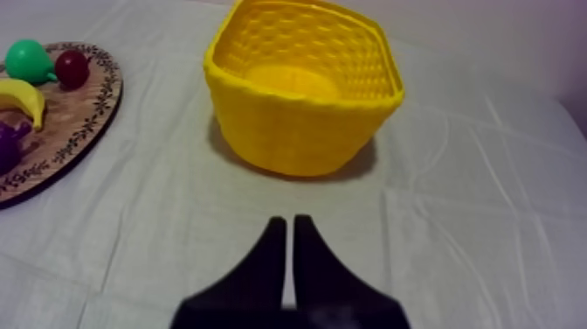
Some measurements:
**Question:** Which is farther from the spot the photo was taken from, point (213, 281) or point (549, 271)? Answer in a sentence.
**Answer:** Between point (549, 271) and point (213, 281), the one that lies farther from the camera is point (549, 271).

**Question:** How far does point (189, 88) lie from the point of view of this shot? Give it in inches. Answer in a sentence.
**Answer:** The z-distance from the camera to point (189, 88) is 15.6 inches.

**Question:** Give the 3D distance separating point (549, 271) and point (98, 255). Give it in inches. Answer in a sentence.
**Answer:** The straight-line distance between point (549, 271) and point (98, 255) is 18.7 inches.

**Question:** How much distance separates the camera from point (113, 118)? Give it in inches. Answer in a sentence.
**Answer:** The distance between the lens and point (113, 118) is 13.4 inches.

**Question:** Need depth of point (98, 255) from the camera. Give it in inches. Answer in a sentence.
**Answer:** The camera is separated from point (98, 255) by 9.4 inches.

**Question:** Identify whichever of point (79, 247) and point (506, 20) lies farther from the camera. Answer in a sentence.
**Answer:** As for point (79, 247) and point (506, 20), the farther away is point (506, 20).

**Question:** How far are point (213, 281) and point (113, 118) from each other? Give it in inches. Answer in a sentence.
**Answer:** Point (113, 118) lies at a distance from point (213, 281) of about 8.8 inches.

